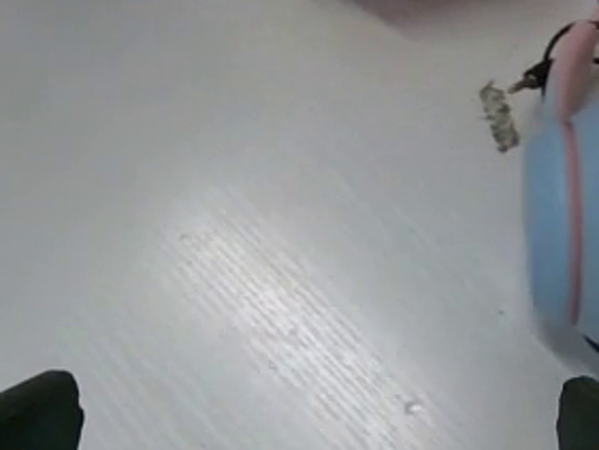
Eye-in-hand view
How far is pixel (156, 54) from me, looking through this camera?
The estimated depth of pixel (156, 54) from the camera is 15.0in.
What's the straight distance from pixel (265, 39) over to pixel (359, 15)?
Taking depth into account, pixel (265, 39) and pixel (359, 15) are 1.7in apart.
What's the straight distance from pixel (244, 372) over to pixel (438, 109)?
As the crow flies, pixel (244, 372) to pixel (438, 109) is 5.2in.
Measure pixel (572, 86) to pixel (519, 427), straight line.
The distance from pixel (572, 86) to pixel (519, 427) is 4.9in.
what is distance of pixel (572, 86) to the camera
Measured from the camera, pixel (572, 86) is 11.8in away.
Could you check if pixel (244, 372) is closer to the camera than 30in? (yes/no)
Yes
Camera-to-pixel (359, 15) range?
The camera is separated from pixel (359, 15) by 14.5in.
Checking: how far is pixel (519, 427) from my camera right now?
Pixel (519, 427) sits 11.6in from the camera.
